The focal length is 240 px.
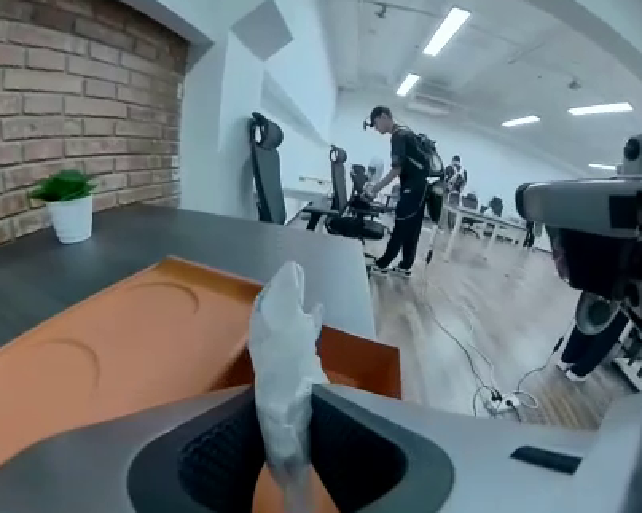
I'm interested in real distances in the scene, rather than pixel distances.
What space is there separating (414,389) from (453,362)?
16.91 inches

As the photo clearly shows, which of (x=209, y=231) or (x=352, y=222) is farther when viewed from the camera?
(x=352, y=222)

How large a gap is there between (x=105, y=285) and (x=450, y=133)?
6570 mm

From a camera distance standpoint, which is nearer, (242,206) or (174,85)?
(174,85)

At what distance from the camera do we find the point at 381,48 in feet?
11.209

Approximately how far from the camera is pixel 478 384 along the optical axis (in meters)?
1.212

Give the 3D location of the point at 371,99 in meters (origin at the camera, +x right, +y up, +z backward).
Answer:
(1.205, 3.537, -4.882)

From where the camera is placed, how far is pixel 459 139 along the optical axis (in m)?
5.073

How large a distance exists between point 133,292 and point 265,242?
15.36 inches

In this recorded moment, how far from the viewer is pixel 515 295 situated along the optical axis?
8.591ft

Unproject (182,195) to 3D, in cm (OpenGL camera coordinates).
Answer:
(-65.1, 29.9, -100.8)

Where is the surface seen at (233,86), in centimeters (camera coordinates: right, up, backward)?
(-37.1, 76.2, -89.7)

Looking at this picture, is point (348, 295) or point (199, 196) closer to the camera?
point (348, 295)

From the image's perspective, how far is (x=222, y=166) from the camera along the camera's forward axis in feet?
3.241

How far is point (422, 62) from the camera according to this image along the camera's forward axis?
12.097ft

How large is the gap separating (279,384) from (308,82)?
306.9cm

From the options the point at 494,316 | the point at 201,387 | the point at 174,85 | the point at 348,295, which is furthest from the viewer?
the point at 494,316

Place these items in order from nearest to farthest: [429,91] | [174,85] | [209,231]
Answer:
[209,231], [174,85], [429,91]

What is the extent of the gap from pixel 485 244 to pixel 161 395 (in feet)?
19.570

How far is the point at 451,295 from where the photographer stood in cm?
231.8

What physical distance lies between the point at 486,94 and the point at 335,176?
5.017 metres

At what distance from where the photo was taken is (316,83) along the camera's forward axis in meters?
2.776

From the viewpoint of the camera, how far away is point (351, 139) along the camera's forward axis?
518.1 centimetres
